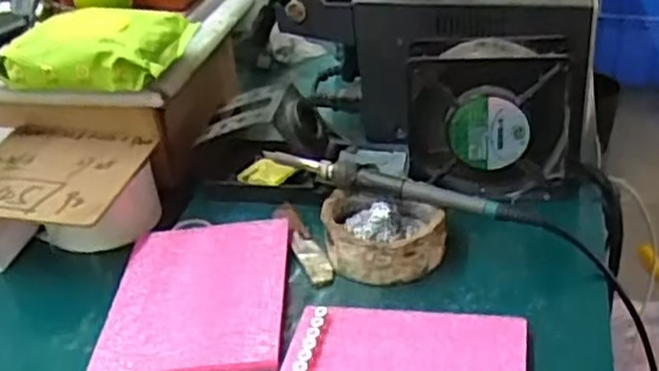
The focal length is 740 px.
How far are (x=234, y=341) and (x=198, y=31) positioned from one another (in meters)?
0.29

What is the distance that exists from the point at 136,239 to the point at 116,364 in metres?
0.14

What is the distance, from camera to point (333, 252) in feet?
1.68

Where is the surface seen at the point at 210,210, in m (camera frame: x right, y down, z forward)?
(-0.095, 0.020, 0.627)

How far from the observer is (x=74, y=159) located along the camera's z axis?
0.58m

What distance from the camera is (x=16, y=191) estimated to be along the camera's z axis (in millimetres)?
549

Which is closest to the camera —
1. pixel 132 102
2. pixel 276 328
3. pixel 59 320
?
pixel 276 328

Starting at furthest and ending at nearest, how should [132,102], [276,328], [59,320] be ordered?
[132,102], [59,320], [276,328]

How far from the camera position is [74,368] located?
467 mm

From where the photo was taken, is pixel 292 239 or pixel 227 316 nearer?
pixel 227 316

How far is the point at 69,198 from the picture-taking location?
0.54 meters

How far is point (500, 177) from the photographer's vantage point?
0.57m

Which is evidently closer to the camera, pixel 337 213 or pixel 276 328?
pixel 276 328

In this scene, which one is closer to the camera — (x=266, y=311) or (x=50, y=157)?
(x=266, y=311)

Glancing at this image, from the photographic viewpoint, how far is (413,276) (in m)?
0.51

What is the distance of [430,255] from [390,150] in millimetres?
155

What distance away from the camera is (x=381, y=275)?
0.50 metres

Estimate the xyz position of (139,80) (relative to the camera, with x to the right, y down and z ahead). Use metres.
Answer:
(-0.134, -0.075, 0.558)

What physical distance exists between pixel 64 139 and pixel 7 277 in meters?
0.11

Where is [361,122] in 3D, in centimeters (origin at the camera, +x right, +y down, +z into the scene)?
(3.0, -5.6, 66.6)

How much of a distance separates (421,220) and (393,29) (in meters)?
0.15

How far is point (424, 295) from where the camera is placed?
492 mm

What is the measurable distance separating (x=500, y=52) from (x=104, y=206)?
302mm
